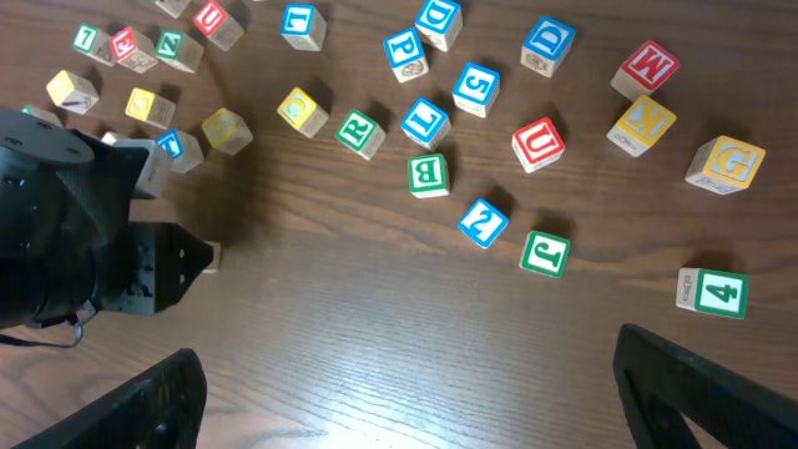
Which half of the photo, left or right, would you crop off to keep the green-framed cube near (544, 260)?
left
From the viewpoint of someone standing in front of the camera but facing away from the lens, on which side, right or left, does the block near (727, 161) sit relative to the green-framed cube near (544, 260)?
right
Tearing strips off a print of this image starting at its bottom, which of the block near (727, 161) or the green-framed cube near (544, 260) is torn away first?
the green-framed cube
